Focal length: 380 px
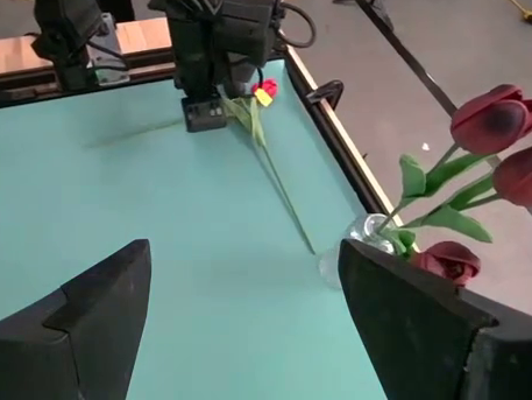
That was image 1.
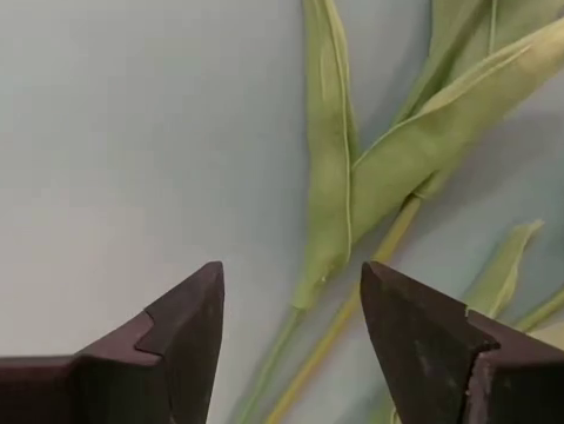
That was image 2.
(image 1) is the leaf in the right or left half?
Right
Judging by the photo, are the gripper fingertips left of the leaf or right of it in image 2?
Left
